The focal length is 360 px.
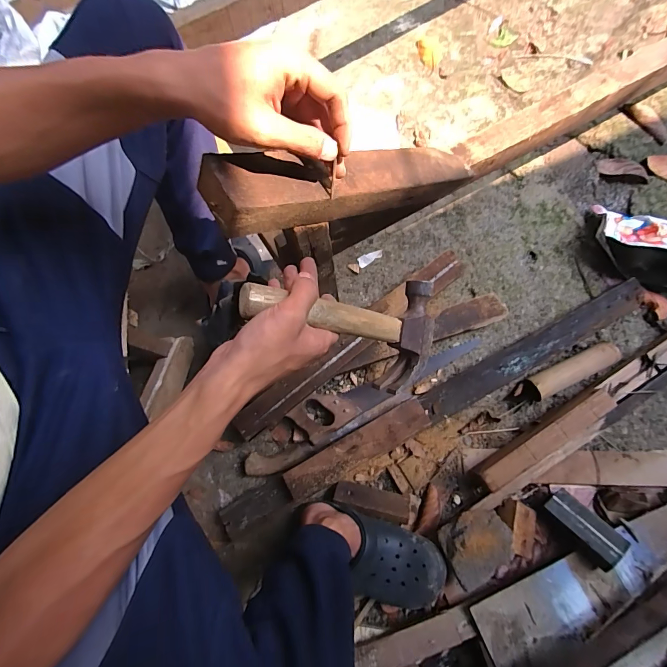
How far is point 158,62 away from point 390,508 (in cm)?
67.6

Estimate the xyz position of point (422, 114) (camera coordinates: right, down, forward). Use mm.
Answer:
(225, -555, 900)

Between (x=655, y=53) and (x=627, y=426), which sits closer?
(x=655, y=53)

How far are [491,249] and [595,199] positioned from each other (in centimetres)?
29.4

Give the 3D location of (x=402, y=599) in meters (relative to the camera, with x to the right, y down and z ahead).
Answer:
(0.111, 0.430, 0.574)

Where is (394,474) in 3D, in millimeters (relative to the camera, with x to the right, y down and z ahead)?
(122, 282, 710)

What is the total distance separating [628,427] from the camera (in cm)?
68.9

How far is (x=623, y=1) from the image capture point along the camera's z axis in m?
0.938

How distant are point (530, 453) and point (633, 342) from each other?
0.343 metres

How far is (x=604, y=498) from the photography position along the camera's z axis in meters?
0.635

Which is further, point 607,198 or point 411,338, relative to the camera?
point 607,198

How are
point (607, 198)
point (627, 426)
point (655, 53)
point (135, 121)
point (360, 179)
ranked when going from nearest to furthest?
point (135, 121) < point (360, 179) < point (655, 53) < point (627, 426) < point (607, 198)

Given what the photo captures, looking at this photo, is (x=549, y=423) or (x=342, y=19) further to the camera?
(x=342, y=19)

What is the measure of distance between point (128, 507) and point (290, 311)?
17.6 centimetres

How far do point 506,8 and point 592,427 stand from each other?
1.095 m

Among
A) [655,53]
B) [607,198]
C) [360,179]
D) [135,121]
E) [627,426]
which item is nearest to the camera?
[135,121]

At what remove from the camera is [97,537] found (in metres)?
0.236

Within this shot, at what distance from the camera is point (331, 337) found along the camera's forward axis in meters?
0.324

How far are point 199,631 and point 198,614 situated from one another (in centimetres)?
1.1

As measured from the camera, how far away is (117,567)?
0.802 ft

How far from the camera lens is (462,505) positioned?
2.224 feet

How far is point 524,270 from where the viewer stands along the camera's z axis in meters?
0.783

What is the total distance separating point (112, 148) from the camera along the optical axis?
397mm
